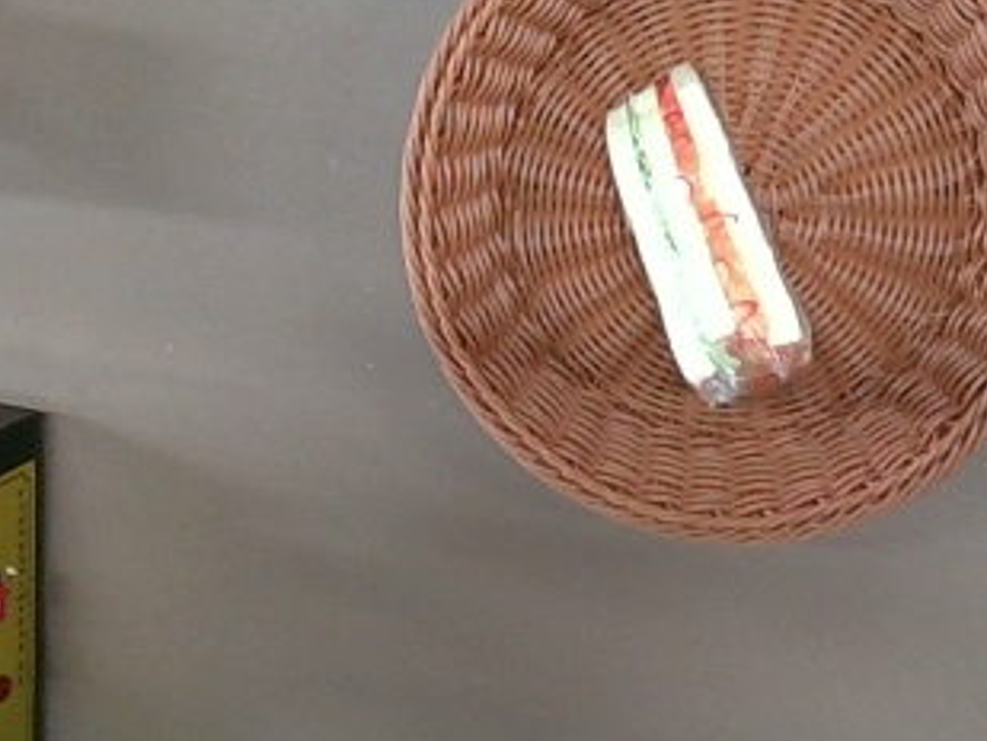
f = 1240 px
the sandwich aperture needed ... 2 in
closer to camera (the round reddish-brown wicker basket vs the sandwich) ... the sandwich
